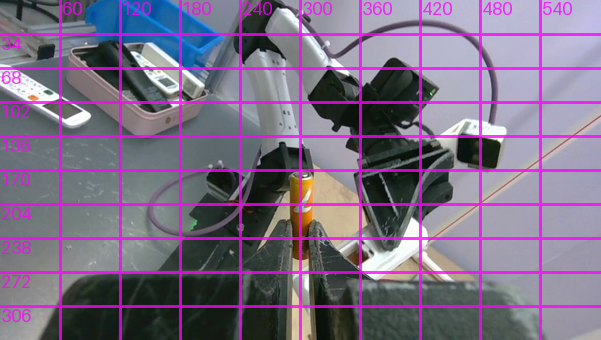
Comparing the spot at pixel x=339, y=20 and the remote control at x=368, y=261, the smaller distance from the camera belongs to the remote control at x=368, y=261.
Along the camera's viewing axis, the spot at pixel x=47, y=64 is 0.55 meters out.
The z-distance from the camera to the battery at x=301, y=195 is 0.13 meters.
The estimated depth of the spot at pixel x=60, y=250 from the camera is 0.36 meters.
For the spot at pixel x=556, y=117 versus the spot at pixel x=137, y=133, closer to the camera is the spot at pixel x=137, y=133.
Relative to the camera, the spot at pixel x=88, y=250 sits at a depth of 0.38 meters.
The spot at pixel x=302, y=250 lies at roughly 0.10 meters from the camera.
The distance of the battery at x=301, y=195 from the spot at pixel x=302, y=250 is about 0.04 meters.
